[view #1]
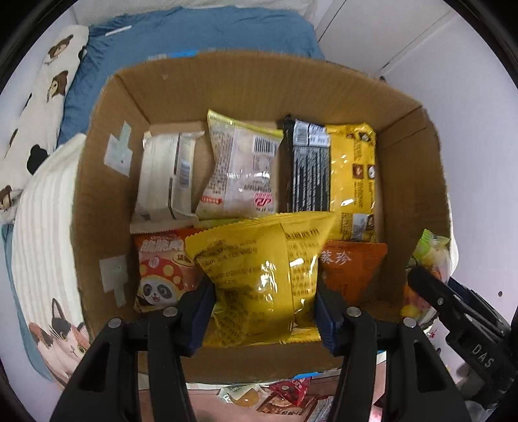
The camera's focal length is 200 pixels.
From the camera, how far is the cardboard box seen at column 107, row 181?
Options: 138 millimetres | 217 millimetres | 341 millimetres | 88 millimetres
138 millimetres

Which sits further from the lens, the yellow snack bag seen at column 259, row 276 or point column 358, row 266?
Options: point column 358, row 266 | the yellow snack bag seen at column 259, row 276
point column 358, row 266

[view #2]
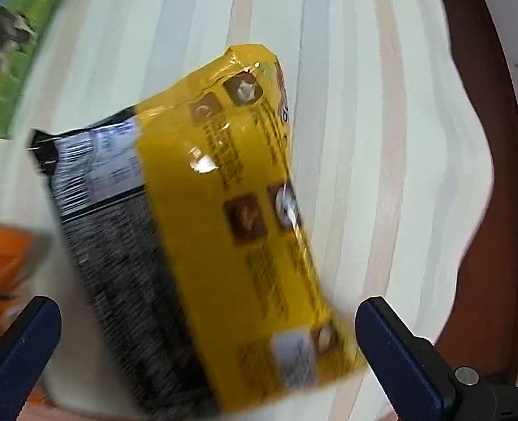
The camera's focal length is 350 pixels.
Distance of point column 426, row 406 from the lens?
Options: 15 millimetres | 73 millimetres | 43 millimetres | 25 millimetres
73 millimetres

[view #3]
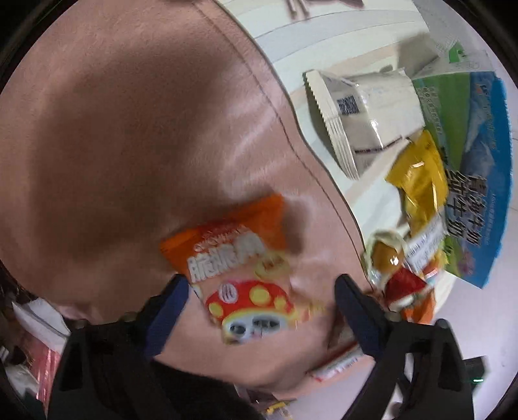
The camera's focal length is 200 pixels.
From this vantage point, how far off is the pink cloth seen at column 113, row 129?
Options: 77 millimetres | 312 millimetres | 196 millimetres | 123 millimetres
77 millimetres

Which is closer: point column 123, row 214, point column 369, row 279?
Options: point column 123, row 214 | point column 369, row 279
point column 123, row 214

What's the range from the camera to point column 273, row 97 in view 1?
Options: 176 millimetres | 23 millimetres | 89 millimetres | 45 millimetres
176 millimetres

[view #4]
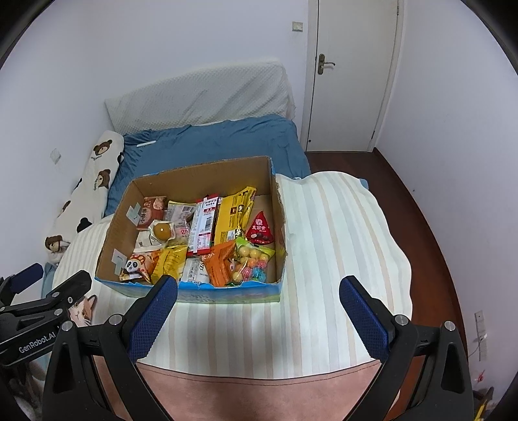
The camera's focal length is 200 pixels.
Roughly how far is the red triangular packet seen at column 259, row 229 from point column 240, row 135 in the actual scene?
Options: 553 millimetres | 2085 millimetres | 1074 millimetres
1074 millimetres

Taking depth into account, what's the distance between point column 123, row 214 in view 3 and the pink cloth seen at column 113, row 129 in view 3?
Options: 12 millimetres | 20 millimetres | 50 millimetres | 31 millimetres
50 millimetres

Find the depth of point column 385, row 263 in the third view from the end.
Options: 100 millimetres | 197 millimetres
197 millimetres

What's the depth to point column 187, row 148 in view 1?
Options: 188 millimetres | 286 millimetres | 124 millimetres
188 millimetres

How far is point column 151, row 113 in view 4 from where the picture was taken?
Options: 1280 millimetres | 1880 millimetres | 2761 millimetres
1280 millimetres

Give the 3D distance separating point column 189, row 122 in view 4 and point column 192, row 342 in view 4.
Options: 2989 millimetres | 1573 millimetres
1573 millimetres

